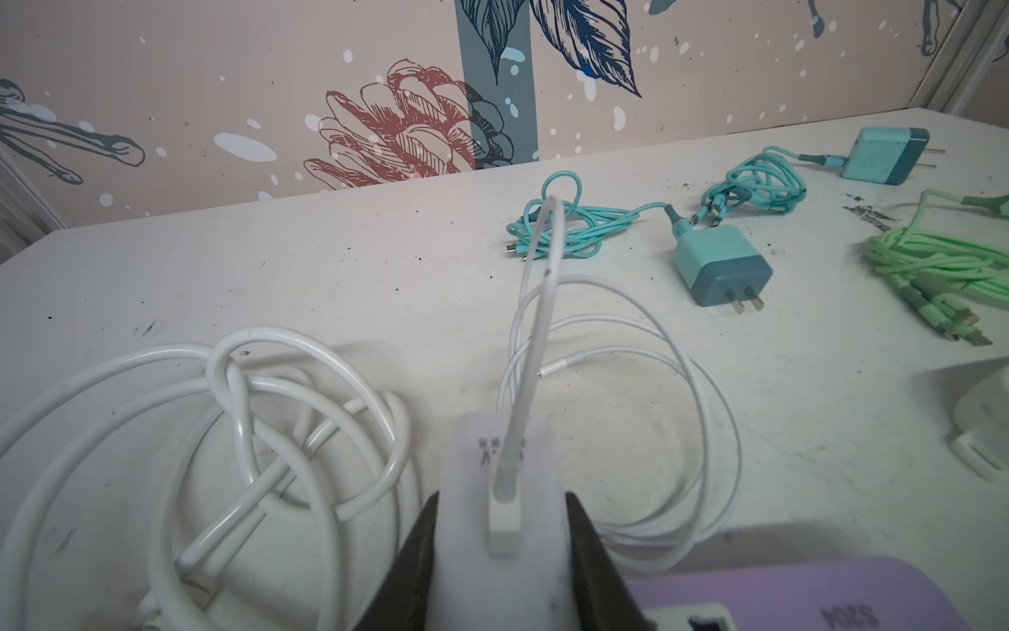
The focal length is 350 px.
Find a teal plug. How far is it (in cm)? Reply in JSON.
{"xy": [723, 268], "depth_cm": 22.1}
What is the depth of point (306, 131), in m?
0.437
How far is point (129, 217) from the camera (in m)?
0.460
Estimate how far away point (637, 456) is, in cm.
16.8
